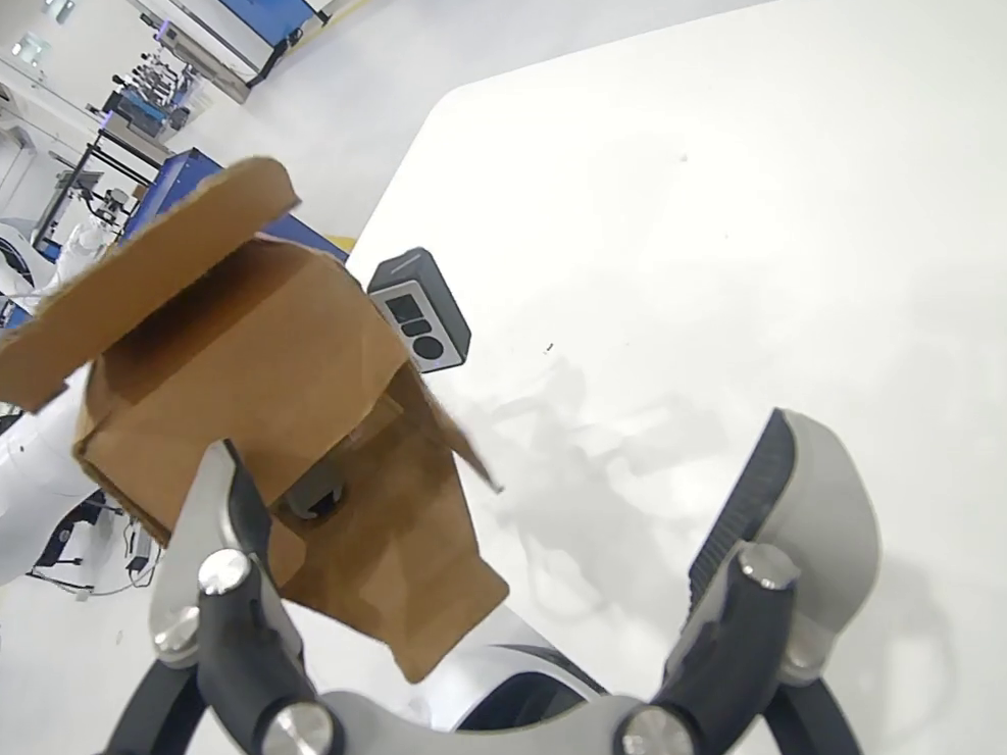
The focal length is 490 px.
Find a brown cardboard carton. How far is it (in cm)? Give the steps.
Position in the image: (209, 332)
Opposite edges: (113, 254), (425, 673)
Size in the image = sqrt((425 - 113)**2 + (673 - 254)**2) = 522 px
Physical size ~ 12.9 cm
Distance = focal length * physical size / size in the image = 490 * 12.9 / 522 = 12.1 cm
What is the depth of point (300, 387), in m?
0.128
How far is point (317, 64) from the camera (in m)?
4.660
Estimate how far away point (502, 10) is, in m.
2.484
